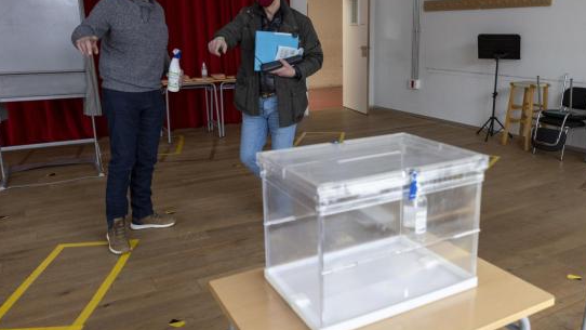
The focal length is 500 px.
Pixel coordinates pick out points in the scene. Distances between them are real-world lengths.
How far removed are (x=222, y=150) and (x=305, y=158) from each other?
4485mm

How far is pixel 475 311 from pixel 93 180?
13.5ft

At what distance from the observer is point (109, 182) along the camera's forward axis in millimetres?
2937

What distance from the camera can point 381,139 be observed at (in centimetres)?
141

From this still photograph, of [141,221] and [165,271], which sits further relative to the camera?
[141,221]

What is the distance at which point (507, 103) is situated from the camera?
238 inches

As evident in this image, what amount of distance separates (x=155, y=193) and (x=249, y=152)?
1413 mm

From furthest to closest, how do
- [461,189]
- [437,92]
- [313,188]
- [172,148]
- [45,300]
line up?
[437,92] > [172,148] > [45,300] > [461,189] > [313,188]

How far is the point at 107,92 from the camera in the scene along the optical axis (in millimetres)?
2757

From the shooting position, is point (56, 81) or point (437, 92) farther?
point (437, 92)

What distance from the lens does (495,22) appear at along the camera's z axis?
19.8 ft

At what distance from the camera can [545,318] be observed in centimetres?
226

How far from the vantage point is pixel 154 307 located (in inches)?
95.8

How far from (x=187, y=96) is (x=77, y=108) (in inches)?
55.1

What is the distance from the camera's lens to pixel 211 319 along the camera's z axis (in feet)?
7.59

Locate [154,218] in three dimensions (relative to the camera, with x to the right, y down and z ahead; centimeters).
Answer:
(-94, 36, 343)

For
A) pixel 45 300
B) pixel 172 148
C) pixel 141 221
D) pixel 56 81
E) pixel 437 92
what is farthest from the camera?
pixel 437 92

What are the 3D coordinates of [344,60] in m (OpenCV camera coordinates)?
(0.87, -1.78, 8.47)

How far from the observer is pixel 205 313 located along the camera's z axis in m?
2.37

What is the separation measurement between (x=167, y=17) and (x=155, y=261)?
4436 millimetres

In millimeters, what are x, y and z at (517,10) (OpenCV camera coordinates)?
(2610, -1799, 5752)

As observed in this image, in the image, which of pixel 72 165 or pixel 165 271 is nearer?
pixel 165 271

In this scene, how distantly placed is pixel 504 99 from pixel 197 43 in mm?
4045
